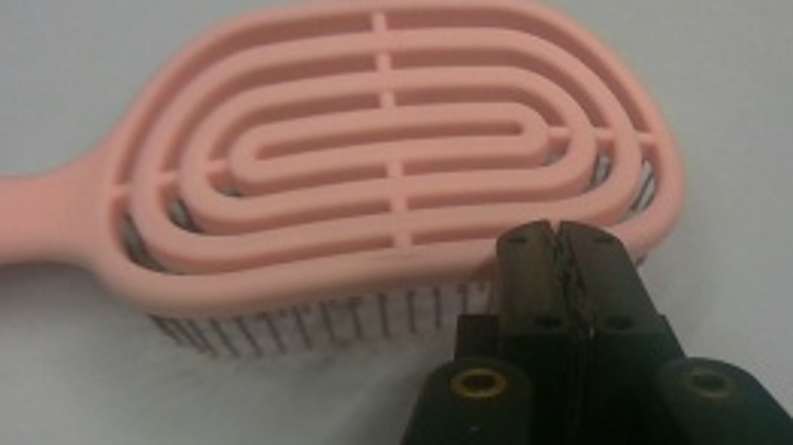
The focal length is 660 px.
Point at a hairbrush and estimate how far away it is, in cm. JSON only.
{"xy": [373, 128], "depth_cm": 11.2}
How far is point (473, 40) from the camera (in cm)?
12.8
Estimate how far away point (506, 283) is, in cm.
8.7
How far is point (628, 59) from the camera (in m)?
0.191
